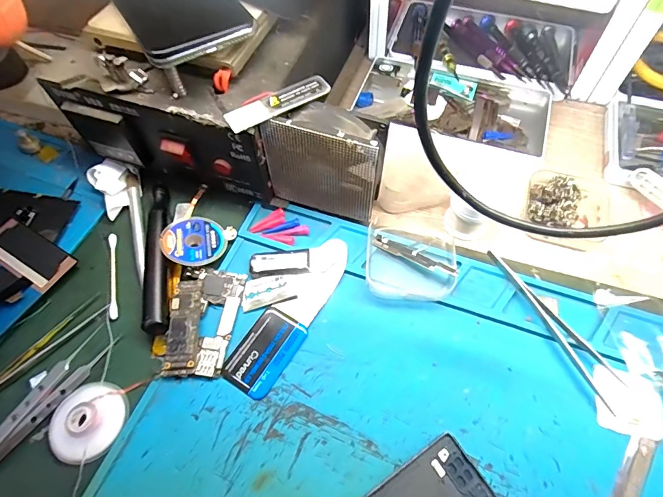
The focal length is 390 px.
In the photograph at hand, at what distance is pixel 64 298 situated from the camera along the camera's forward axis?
290 mm

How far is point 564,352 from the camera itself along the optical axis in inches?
9.95

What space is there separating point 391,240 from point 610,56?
0.256m

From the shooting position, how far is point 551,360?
0.252 metres

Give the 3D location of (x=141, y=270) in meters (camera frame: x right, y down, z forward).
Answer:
(-0.137, 0.016, 0.290)

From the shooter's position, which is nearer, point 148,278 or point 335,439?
point 335,439

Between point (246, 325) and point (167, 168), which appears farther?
point (167, 168)

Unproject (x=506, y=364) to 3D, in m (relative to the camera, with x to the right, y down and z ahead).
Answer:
(0.116, 0.077, 0.254)

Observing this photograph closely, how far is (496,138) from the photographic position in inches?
13.85

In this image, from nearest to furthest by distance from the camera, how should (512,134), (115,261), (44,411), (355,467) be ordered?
(355,467) → (44,411) → (115,261) → (512,134)

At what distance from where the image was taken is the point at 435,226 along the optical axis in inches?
12.21

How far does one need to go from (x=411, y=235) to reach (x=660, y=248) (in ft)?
0.638

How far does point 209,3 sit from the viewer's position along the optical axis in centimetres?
35.6

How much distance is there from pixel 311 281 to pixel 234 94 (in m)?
0.139

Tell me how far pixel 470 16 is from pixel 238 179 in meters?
0.329

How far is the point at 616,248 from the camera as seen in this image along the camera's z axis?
29.3cm

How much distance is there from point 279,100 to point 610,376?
0.275 m

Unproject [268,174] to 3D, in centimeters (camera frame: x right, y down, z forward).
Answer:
(-4.7, -5.5, 29.3)

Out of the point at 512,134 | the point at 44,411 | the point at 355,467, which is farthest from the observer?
the point at 512,134

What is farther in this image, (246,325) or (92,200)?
(92,200)

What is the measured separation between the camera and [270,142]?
0.266 metres

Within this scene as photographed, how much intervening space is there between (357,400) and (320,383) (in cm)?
2.6

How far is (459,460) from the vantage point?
21.9 cm
